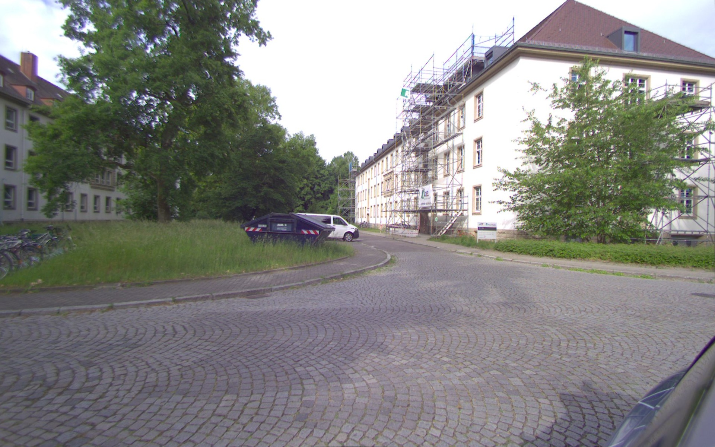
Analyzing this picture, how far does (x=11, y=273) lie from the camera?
8.36 metres

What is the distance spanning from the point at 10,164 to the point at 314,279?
133 ft

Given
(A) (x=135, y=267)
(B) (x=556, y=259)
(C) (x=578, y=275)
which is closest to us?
(A) (x=135, y=267)

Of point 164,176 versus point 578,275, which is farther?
point 164,176

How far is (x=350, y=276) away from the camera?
10881mm

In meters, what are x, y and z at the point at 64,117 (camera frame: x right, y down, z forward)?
(-18.29, -6.19, 23.48)

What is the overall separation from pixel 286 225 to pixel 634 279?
1134cm

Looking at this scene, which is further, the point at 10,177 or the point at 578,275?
the point at 10,177

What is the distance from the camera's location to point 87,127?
26555mm

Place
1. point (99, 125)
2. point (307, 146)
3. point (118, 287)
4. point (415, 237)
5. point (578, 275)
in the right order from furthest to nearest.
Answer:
1. point (307, 146)
2. point (415, 237)
3. point (99, 125)
4. point (578, 275)
5. point (118, 287)

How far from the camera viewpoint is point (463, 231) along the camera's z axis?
29472 millimetres

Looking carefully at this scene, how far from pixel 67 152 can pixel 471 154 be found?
28477mm

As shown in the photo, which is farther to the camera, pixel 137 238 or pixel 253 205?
pixel 253 205

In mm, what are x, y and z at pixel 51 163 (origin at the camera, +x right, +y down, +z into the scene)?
(-21289, -3778, 26121)

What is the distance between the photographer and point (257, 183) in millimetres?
44068

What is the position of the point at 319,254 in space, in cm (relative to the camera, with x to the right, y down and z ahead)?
(-120, 122, 1334)

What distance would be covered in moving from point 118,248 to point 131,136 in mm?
20110

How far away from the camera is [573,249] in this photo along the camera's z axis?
15.8m

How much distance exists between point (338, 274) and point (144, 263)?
16.5ft

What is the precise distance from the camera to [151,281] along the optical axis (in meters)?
8.54

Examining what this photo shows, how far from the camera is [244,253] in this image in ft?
37.6

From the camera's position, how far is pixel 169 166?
26.1m

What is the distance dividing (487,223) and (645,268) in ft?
33.2
